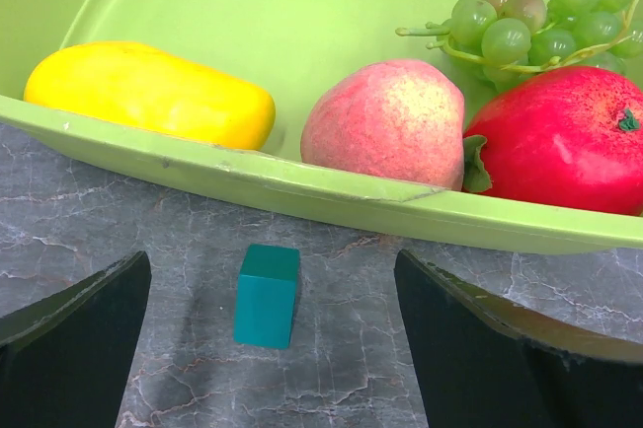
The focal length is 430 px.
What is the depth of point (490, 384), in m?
0.09
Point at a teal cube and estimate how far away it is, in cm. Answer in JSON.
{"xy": [268, 295], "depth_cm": 18.5}
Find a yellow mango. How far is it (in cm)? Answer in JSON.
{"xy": [150, 92], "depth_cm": 18.9}
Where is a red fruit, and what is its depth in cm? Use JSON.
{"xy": [568, 142], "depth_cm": 15.6}
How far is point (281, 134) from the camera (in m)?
0.24
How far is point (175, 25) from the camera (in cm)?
28.1
